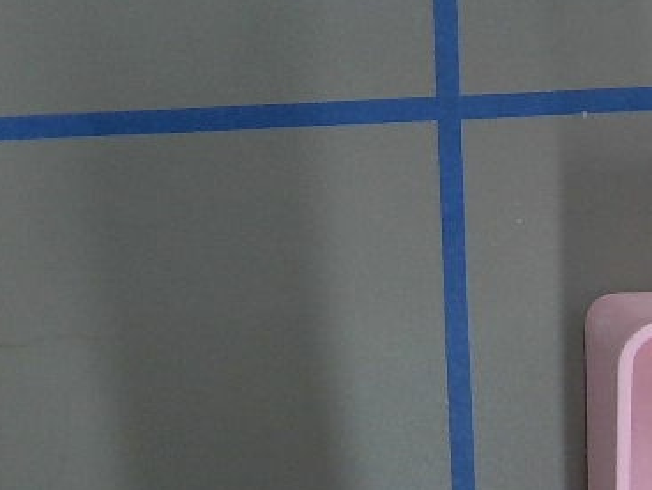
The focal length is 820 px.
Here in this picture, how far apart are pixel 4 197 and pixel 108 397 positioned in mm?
97

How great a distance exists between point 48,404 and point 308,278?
4.95 inches

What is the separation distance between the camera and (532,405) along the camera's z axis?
34.7 centimetres

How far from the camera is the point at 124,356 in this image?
1.206ft

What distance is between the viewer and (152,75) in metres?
0.353

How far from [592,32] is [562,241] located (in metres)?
0.088

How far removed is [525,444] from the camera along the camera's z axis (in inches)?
13.74

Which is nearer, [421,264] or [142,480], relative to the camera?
[421,264]

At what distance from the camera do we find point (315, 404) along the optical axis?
0.359 m

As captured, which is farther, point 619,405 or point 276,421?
point 276,421

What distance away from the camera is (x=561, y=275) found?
1.113 ft

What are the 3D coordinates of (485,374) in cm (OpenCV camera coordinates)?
(6.8, 5.5, 34.8)

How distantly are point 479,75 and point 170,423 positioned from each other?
0.200m

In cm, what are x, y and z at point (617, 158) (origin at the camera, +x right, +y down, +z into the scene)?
(12.2, -3.6, 33.1)

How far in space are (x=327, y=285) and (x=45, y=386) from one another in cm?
13.0

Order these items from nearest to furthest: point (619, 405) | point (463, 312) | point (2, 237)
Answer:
point (619, 405)
point (463, 312)
point (2, 237)

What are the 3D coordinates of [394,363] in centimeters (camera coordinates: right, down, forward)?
(3.0, 5.1, 35.3)

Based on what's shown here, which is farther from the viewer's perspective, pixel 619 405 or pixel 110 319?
pixel 110 319

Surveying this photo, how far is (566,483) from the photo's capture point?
1.143 ft

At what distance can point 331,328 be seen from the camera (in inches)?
13.96

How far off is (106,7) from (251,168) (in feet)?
0.300

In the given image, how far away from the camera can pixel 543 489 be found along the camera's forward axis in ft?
1.149

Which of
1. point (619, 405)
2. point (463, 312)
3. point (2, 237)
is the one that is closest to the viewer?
point (619, 405)
